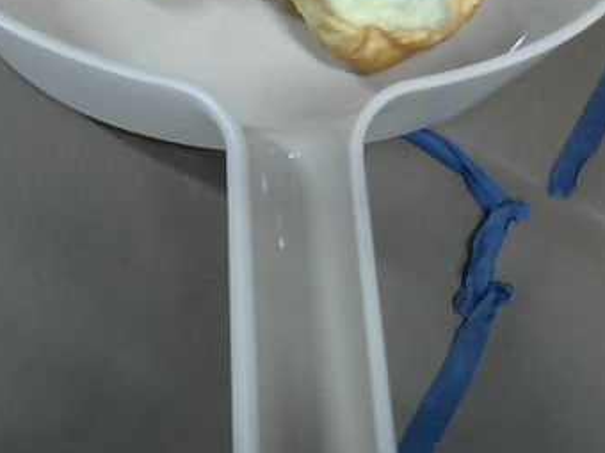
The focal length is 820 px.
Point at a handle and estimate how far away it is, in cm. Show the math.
Position in the image: (306, 331)
Edge pixels: (233, 399), (386, 387)
Size in pixels = sqrt((386 - 233)^2 + (399 - 387)^2) = 153 px
True size: about 2.7 cm
Distance = focal length * true size / size in pixels = 820 * 2.7 / 153 = 14.5 cm
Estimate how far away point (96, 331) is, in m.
0.25
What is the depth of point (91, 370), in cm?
24.7
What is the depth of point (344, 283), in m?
0.16
